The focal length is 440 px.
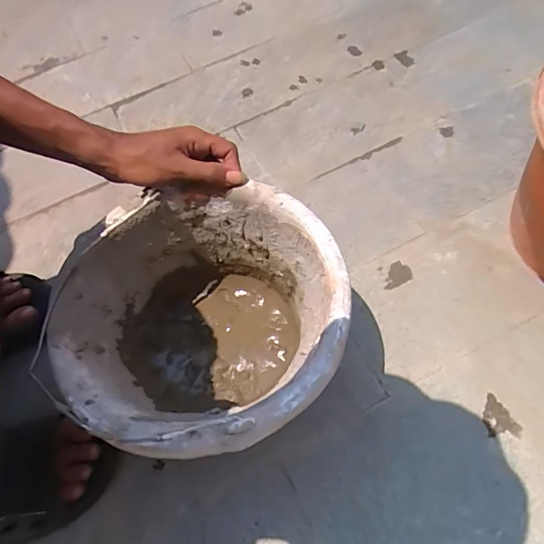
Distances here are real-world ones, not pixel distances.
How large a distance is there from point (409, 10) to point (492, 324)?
61.6 cm

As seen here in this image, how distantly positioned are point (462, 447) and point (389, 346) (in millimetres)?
128

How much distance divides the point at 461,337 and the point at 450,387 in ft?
0.196

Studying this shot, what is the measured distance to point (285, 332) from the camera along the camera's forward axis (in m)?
0.511

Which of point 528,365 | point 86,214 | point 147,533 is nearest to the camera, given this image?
point 147,533

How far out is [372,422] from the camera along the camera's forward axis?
0.481m

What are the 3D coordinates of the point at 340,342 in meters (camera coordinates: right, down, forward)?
(0.055, 0.056, 0.354)

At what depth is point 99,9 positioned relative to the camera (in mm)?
930

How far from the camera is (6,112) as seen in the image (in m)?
0.381

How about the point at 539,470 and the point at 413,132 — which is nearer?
the point at 539,470

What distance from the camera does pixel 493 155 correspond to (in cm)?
63.8

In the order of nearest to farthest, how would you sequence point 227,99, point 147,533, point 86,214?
1. point 147,533
2. point 86,214
3. point 227,99

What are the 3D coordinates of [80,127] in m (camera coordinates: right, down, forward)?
(-0.171, -0.129, 0.397)

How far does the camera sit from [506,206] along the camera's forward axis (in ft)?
1.949

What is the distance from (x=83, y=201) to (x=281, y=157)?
0.303 m

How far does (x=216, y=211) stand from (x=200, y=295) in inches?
5.34

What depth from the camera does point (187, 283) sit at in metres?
0.532

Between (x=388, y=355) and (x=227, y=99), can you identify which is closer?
(x=388, y=355)

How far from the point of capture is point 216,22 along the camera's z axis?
2.832ft

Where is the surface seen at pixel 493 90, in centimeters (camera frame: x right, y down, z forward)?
(34.7, -28.3, 69.4)

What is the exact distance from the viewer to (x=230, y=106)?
744 millimetres

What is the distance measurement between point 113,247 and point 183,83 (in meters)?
0.456

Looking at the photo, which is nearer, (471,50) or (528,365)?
(528,365)
